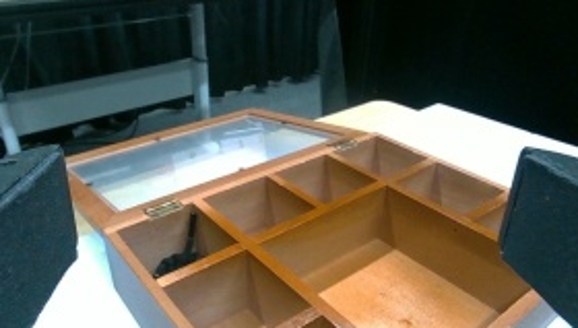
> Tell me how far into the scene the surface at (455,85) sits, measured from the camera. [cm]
Close to 128.0 cm.
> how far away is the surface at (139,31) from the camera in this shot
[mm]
2020 mm, roughly.
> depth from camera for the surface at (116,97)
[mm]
About 1696 mm from the camera.
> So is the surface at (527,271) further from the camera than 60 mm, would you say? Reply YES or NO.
YES.
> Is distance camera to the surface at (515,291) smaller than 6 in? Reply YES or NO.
NO.
